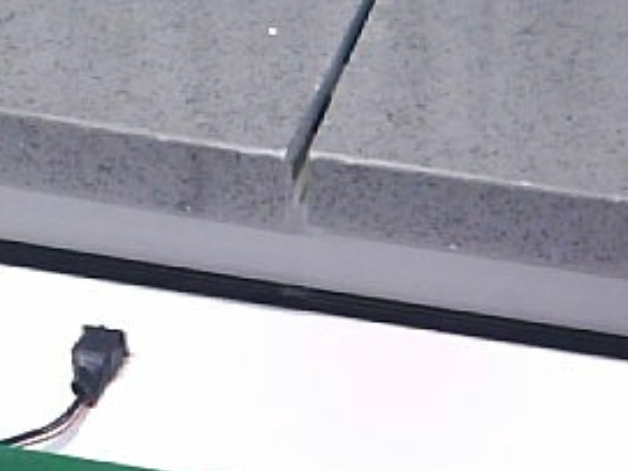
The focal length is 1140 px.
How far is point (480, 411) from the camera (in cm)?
51.7
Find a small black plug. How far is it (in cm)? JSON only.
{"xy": [100, 353], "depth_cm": 51.5}
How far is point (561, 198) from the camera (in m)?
0.484
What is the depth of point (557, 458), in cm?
49.8
